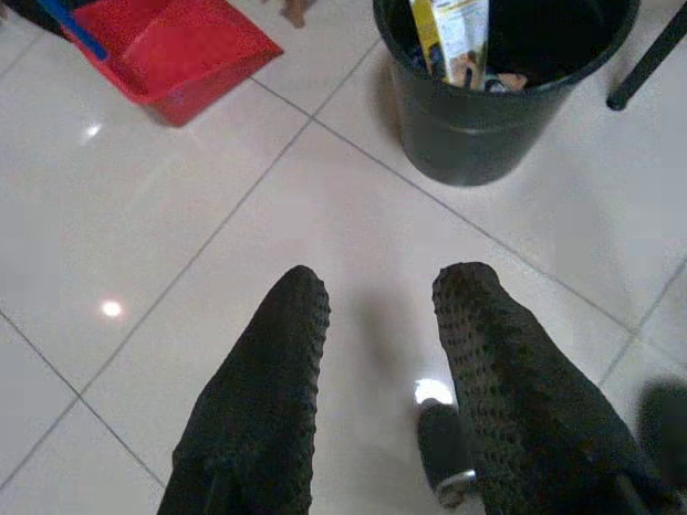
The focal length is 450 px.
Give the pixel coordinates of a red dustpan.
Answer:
(172, 40)

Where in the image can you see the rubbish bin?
[503, 84]

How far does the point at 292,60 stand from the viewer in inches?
29.35

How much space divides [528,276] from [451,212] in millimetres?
137

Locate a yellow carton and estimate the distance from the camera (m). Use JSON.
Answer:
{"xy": [454, 31], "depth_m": 0.500}

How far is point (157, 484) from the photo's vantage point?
61.2 centimetres

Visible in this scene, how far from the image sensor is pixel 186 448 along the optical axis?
0.204 ft

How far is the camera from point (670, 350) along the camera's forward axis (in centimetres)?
57.1

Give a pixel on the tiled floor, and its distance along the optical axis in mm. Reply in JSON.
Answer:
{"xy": [211, 234], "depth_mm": 699}

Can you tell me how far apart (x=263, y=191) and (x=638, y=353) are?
1.847 feet

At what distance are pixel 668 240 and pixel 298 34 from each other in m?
0.635

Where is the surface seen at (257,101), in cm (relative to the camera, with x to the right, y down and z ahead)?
(-14.1, -25.5, 74.0)

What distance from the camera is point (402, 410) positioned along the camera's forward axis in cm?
59.6

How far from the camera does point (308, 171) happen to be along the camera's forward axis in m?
0.702

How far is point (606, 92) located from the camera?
0.648m

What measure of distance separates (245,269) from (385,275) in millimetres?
209

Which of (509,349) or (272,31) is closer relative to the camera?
(509,349)

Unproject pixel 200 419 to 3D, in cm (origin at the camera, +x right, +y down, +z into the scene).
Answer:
(-2.0, 2.3, 6.4)

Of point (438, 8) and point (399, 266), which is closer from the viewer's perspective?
point (438, 8)

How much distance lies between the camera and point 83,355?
67.7cm

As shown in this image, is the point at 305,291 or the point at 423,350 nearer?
the point at 305,291
